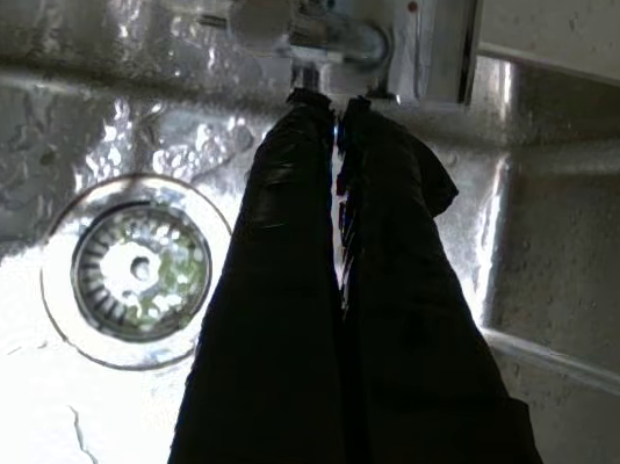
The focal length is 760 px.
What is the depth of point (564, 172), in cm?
45.5
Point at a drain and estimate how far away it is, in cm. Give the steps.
Location: (137, 246)
Opposite edges: (98, 361), (160, 178)
Span in the image = sqrt((160 - 98)^2 + (361 - 178)^2) = 193 px
True span: about 11.4 cm
Distance from the camera = focal length * true span / span in the image = 760 * 11.4 / 193 = 44.9 cm
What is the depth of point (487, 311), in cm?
50.5
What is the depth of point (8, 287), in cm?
42.7
